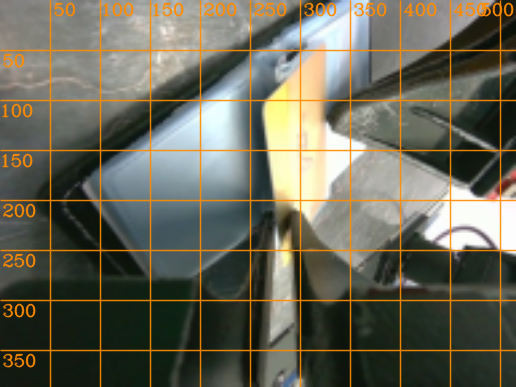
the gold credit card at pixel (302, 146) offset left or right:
Right: 0.4 in
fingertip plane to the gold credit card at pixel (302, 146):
0.8 in
